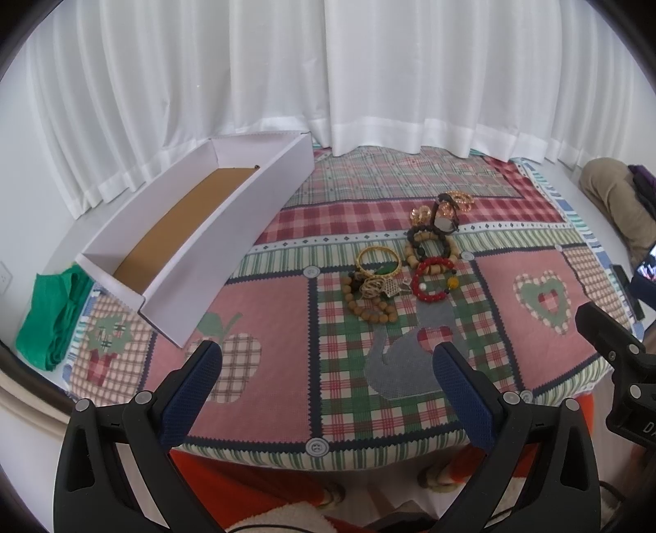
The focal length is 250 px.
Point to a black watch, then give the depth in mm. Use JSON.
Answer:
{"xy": [445, 217], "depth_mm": 414}

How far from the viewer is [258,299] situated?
334 mm

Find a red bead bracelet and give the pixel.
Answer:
[433, 279]

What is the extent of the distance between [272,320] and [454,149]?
0.63 metres

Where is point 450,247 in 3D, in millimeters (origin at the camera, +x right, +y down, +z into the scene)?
(190, -36, 351)

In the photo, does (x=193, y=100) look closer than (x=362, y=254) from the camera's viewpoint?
No

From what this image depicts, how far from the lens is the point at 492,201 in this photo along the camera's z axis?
1.448 ft

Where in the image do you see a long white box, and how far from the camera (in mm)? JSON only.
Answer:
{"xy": [196, 234], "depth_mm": 289}

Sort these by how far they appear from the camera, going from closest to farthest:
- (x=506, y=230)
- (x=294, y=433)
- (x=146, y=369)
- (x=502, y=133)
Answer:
(x=294, y=433)
(x=146, y=369)
(x=506, y=230)
(x=502, y=133)

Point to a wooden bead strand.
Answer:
[369, 305]

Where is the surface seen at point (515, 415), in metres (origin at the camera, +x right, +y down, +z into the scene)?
(0.057, 0.044, 0.051)

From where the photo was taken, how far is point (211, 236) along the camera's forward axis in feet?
1.01

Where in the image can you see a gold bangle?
(378, 260)

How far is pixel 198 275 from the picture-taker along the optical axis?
0.30 m

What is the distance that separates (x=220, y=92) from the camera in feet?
1.72

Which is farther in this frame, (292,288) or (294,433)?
(292,288)

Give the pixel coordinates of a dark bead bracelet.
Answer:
(430, 242)

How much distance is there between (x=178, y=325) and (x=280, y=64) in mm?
649

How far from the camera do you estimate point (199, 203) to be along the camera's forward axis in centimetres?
51.8

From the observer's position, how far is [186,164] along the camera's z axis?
52.3 centimetres

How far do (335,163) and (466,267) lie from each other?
0.40 m

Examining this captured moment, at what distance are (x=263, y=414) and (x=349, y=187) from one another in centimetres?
42.9

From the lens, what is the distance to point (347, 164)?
567 mm
